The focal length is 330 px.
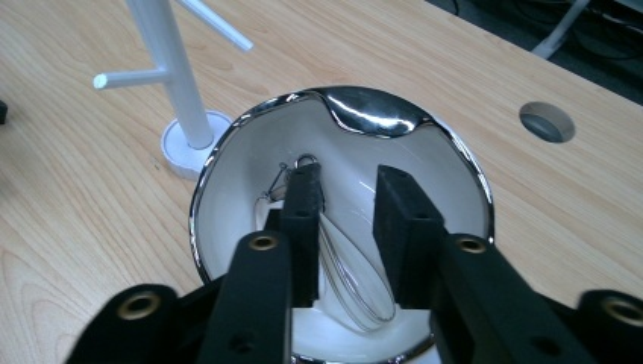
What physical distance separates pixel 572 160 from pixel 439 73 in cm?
13.9

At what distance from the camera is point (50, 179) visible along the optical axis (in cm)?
24.4

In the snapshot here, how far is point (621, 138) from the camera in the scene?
0.957ft

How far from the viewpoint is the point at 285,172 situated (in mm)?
196

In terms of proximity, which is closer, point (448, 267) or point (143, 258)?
point (448, 267)

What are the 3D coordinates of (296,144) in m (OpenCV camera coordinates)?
(-0.014, -0.021, 0.192)

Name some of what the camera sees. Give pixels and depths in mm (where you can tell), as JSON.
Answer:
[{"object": "wire whisk", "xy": [357, 285]}, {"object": "shiny bowl", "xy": [463, 163], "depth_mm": 143}]

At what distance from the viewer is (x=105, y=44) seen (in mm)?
323

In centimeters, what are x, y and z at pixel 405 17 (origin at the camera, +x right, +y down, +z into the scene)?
(9.5, -18.5, 36.9)

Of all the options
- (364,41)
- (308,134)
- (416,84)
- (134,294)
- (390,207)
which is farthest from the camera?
(364,41)

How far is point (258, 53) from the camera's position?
326 millimetres

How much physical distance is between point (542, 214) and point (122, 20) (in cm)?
43.5

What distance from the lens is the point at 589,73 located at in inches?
53.13

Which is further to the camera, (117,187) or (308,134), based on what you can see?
(117,187)

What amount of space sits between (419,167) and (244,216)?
0.099 metres

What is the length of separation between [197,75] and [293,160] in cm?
17.0

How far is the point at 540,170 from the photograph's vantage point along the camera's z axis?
10.61 inches

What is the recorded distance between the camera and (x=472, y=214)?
0.145m
